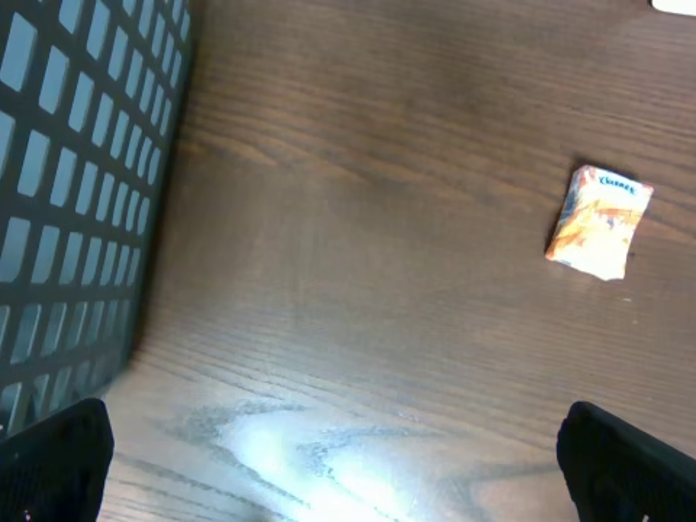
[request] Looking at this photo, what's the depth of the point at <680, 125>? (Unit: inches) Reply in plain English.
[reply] The point at <680, 125> appears at a camera distance of 15.1 inches.
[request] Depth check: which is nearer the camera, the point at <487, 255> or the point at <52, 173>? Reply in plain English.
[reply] Between the point at <487, 255> and the point at <52, 173>, the one closer to the camera is the point at <52, 173>.
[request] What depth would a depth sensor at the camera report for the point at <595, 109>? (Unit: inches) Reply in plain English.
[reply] Measured from the camera, the point at <595, 109> is 15.1 inches away.
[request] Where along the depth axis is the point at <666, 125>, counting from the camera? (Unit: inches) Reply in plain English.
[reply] The distance from the camera to the point at <666, 125> is 15.1 inches.
